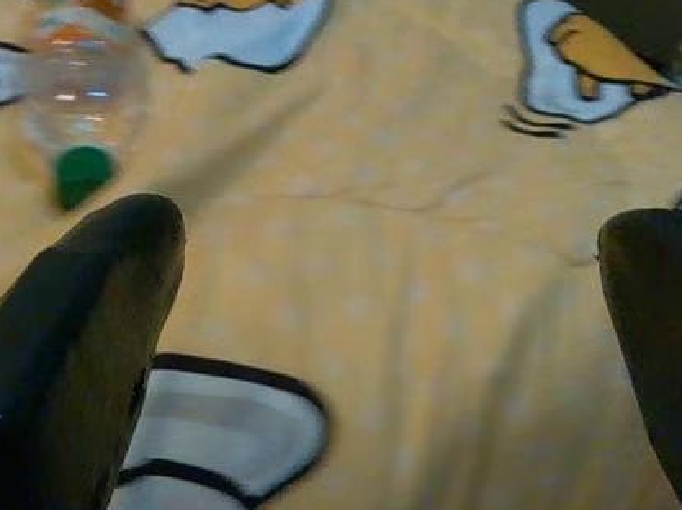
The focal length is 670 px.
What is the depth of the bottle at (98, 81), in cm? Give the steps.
Real size ≈ 6.4 cm
Edges: (22, 81), (146, 81)
Size in pixels = 146 - 22 = 124 px
Depth = focal length * real size / size in pixels = 670 * 6.4 / 124 = 34.6 cm
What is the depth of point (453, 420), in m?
0.269
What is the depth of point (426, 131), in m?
0.364
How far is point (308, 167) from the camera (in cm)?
32.7
